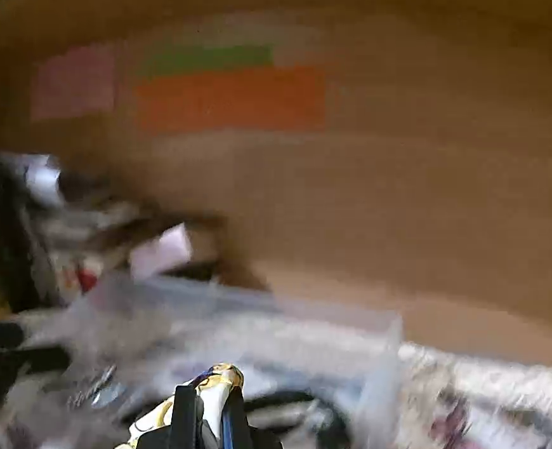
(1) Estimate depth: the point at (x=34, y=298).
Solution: Roughly 13.9 in
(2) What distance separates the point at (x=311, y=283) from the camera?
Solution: Roughly 16.9 in
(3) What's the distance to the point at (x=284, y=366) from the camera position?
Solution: Roughly 13.0 in
